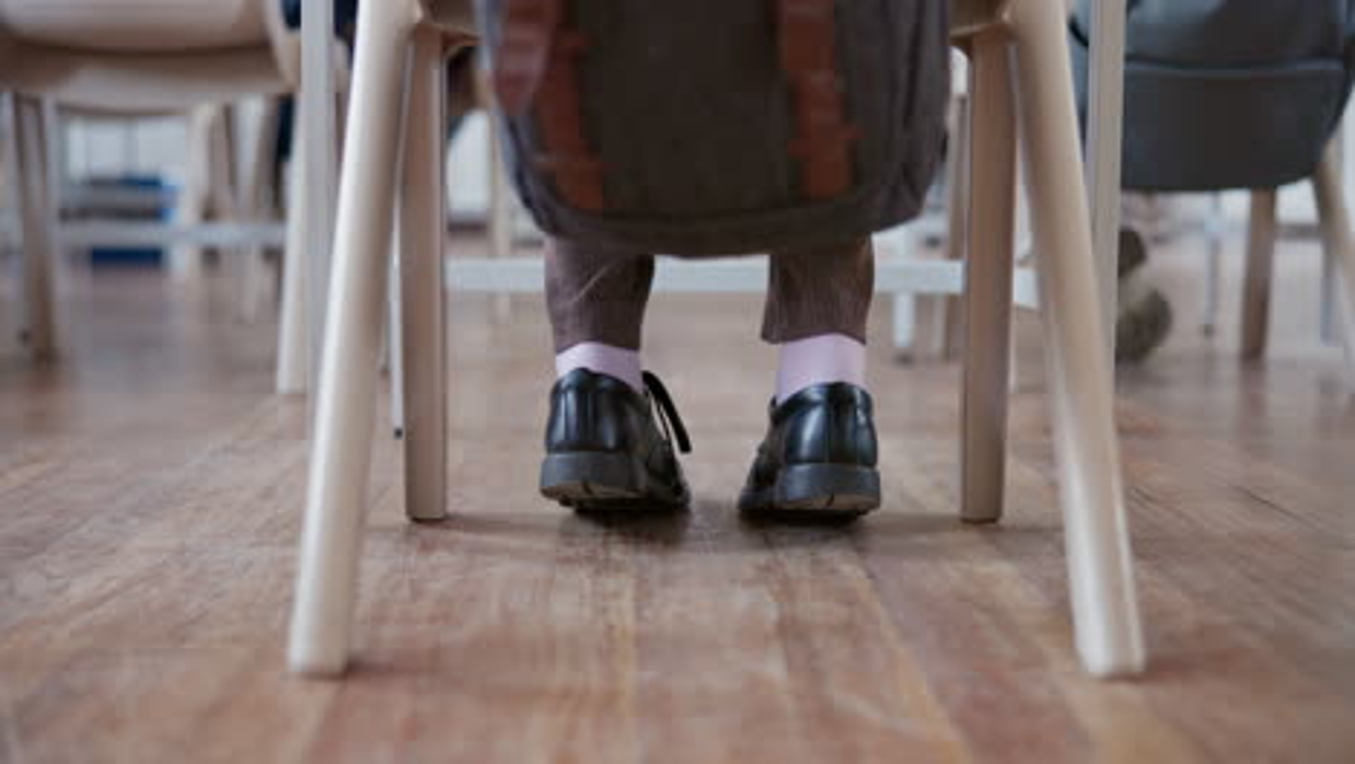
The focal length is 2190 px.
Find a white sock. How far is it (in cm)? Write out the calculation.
Position in the image: (820, 363)
Edges: (777, 374), (864, 351)
Span in pixels = √((864 − 777)² + (374 − 351)²) = 90 px
Real span ≈ 5.3 cm
Distance = focal length × real span / span in pixels = 2190 × 5.3 / 90 = 129.0 cm
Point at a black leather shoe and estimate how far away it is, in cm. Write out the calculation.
Position in the image: (612, 444)
Edges: (551, 403), (690, 496)
Span in pixels = √((690 − 551)² + (496 − 403)²) = 167 px
Real span ≈ 9.7 cm
Distance = focal length × real span / span in pixels = 2190 × 9.7 / 167 = 127.2 cm
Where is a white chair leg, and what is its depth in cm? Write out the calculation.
Position in the image: (985, 282)
Edges: (980, 519), (997, 33)
Span in pixels = √((997 − 980)² + (519 − 33)²) = 486 px
Real span ≈ 29.4 cm
Distance = focal length × real span / span in pixels = 2190 × 29.4 / 486 = 132.5 cm
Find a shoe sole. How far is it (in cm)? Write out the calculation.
Position in the image: (603, 484)
Edges: (542, 473), (684, 496)
Span in pixels = √((684 − 542)² + (496 − 473)²) = 144 px
Real span ≈ 8.3 cm
Distance = focal length × real span / span in pixels = 2190 × 8.3 / 144 = 126.2 cm
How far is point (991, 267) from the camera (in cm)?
132.1
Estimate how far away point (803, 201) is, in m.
1.022
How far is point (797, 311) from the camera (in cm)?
129.6
